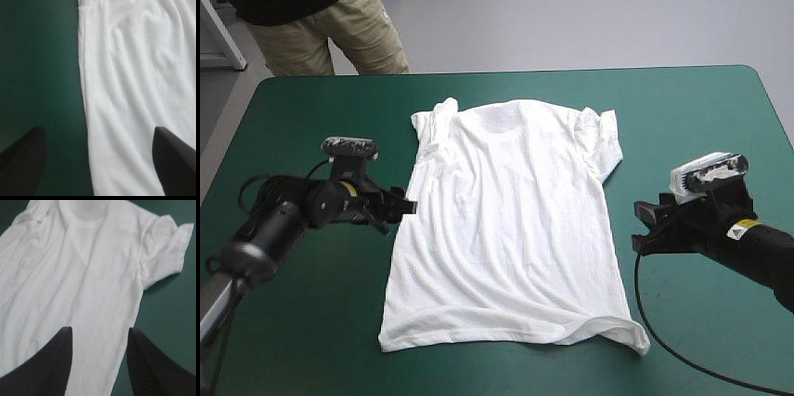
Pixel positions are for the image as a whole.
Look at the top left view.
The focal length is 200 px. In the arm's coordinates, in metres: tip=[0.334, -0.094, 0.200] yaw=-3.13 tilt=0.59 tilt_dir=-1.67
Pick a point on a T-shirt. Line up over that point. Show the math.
T-shirt: at (154, 61)
Where the gripper would land: (93, 137)
Offset right in the picture ≈ 0.082 m
Offset up in the picture ≈ 0.096 m
Picture right, in the arm's axes = (cos(yaw), sin(yaw)) = (cos(-3.13), sin(-3.13)) = (-1.000, -0.012)
Picture up, in the arm's axes = (-sin(yaw), cos(yaw)) = (0.012, -1.000)
Move = offset right × picture right + offset up × picture up = 0.082 × (-1.000, -0.012) + 0.096 × (0.012, -1.000) = (-0.081, -0.097) m
Goal = tip + move = (0.334, -0.094) + (-0.081, -0.097) = (0.253, -0.191) m
Length of the move = √((-0.081)² + (-0.097)²) = 0.126 m
Lined up to begin with (within 0.02 m)? 0.126 ≥ 0.02, so no
